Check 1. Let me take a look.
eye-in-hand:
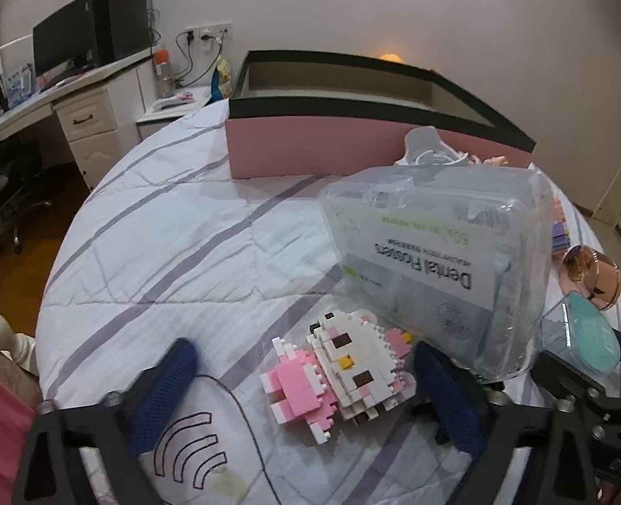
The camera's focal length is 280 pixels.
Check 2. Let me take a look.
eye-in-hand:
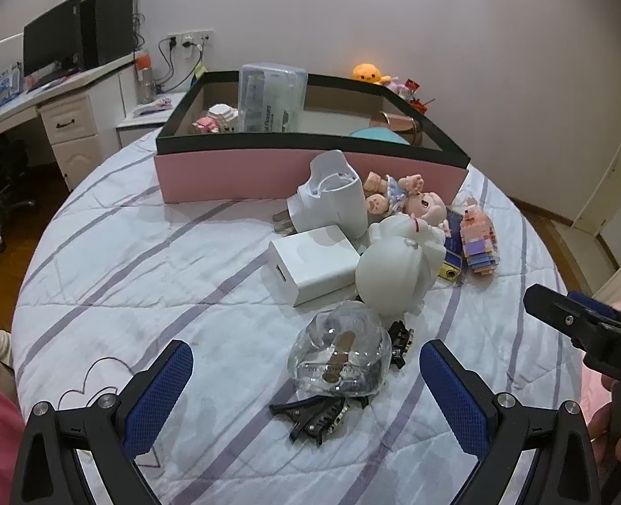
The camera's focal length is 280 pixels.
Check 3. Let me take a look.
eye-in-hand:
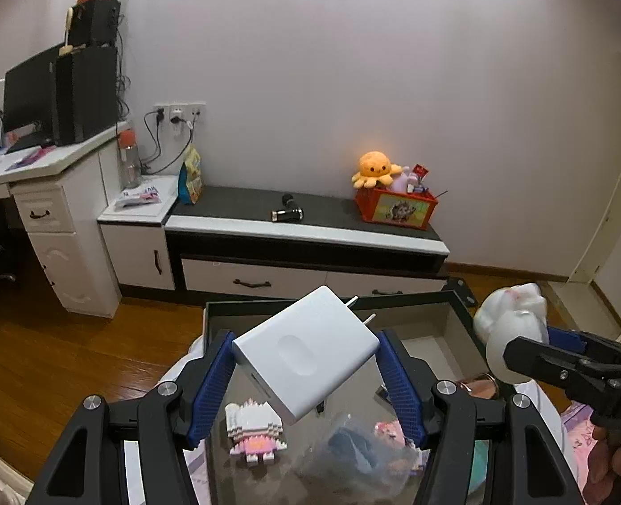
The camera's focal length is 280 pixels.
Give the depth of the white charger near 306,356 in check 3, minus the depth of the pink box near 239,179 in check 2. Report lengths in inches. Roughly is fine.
-4 inches

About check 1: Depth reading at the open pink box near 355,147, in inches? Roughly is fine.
7 inches

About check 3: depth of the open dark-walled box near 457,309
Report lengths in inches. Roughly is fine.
11 inches

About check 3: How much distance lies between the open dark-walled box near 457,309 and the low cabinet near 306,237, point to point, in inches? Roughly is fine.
29 inches

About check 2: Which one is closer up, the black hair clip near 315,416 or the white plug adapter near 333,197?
the black hair clip

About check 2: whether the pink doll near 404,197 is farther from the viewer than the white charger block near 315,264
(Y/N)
Y

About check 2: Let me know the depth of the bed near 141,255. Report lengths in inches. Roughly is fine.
6 inches

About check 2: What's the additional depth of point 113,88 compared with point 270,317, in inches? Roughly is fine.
25 inches

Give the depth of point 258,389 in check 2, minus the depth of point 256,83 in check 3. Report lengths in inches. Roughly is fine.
-33 inches

